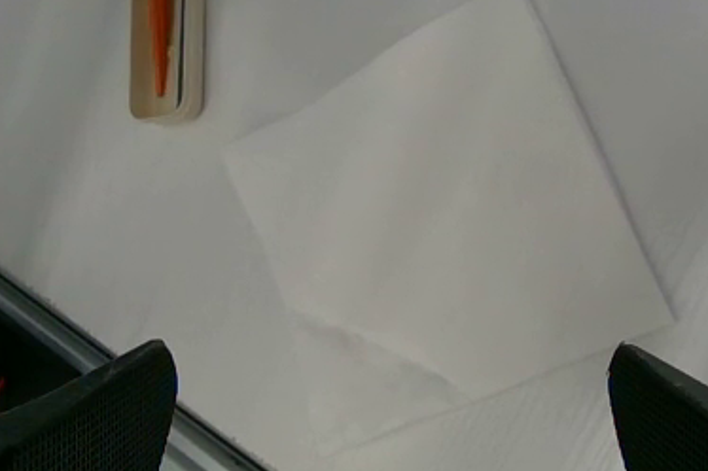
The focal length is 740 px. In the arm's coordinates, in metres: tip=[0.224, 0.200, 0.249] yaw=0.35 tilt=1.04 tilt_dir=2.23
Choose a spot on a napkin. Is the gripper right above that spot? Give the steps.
Napkin: pixel (438, 214)
Where the gripper would land: (617, 349)
Offset right in the image ≈ -0.092 m
Offset up in the image ≈ 0.071 m
Image right, in the arm's axes = (cos(yaw), sin(yaw)) = (cos(0.35), sin(0.35)) = (0.939, 0.343)
Image up, in the arm's axes = (-sin(yaw), cos(yaw)) = (-0.343, 0.939)
Move = offset right * image right + offset up * image up = -0.092 * (0.939, 0.343) + 0.071 * (-0.343, 0.939) = (-0.111, 0.035) m
New position = tip + move = (0.224, 0.200) + (-0.111, 0.035) = (0.113, 0.235) m
Distance to move = sqrt((-0.111)^2 + 0.035^2) = 0.116 m
Lined up (within 0.02 m)? 0.116 >= 0.02, so no
